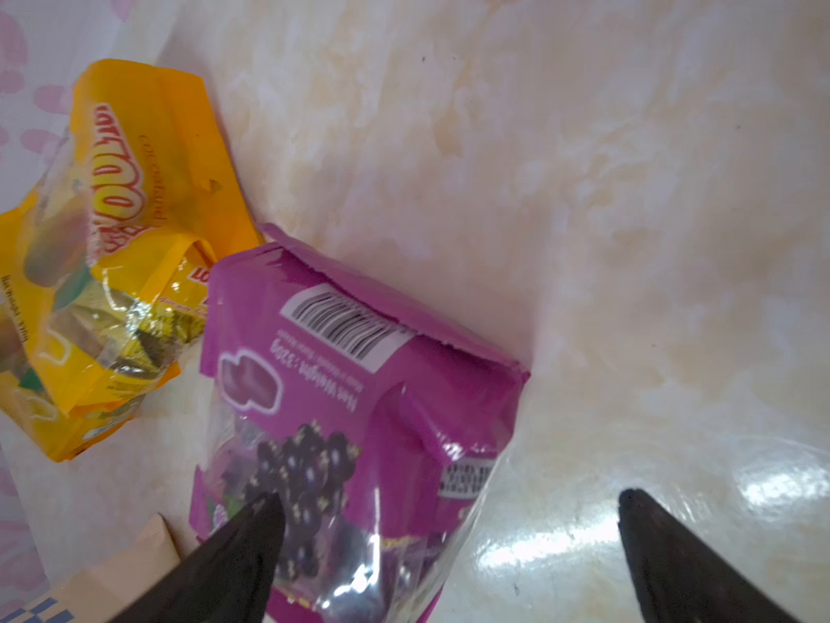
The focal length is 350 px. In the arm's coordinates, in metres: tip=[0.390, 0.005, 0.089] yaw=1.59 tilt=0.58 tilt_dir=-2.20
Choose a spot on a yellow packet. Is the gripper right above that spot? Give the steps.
Yellow packet: at (100, 256)
Where the gripper would land: (482, 459)
Error right in the picture ≈ -0.182 m
Error up in the picture ≈ 0.066 m
Picture right, in the arm's axes = (cos(yaw), sin(yaw)) = (cos(1.59), sin(1.59)) = (-0.019, 1.000)
Picture up, in the arm's axes = (-sin(yaw), cos(yaw)) = (-1.000, -0.019)
Move = error right × picture right + error up × picture up = -0.182 × (-0.019, 1.000) + 0.066 × (-1.000, -0.019) = (-0.063, -0.183) m
New position = tip + move = (0.390, 0.005) + (-0.063, -0.183) = (0.327, -0.178) m
Length of the move = √((-0.063)² + (-0.183)²) = 0.194 m
Lined up (within 0.02 m)? 0.194 ≥ 0.02, so no
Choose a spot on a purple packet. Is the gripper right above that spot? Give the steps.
Purple packet: at (363, 418)
Where the gripper would land: (482, 459)
Error right in the picture ≈ -0.034 m
Error up in the picture ≈ 0.016 m
Picture right, in the arm's axes = (cos(yaw), sin(yaw)) = (cos(1.59), sin(1.59)) = (-0.019, 1.000)
Picture up, in the arm's axes = (-sin(yaw), cos(yaw)) = (-1.000, -0.019)
Move = error right × picture right + error up × picture up = -0.034 × (-0.019, 1.000) + 0.016 × (-1.000, -0.019) = (-0.015, -0.034) m
New position = tip + move = (0.390, 0.005) + (-0.015, -0.034) = (0.375, -0.029) m
Length of the move = √((-0.015)² + (-0.034)²) = 0.037 m
Lined up (within 0.02 m)? 0.037 ≥ 0.02, so no
